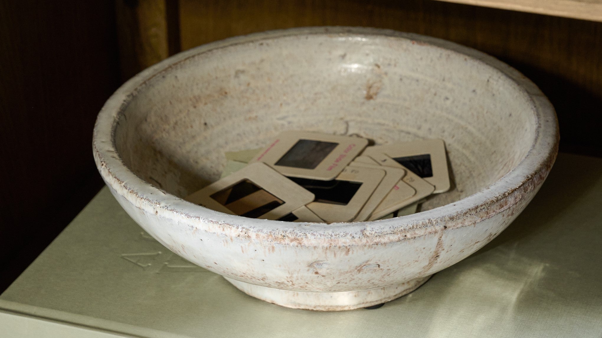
Prompt: Okay, and how long is the stack of photographic slides seen at x=327, y=179? Tell me briefly.
Response: About 150 millimetres.

Prompt: What depth would a depth sensor at the camera report for the stack of photographic slides seen at x=327, y=179? Tell me briefly.
Response: Its depth is about 524 millimetres.

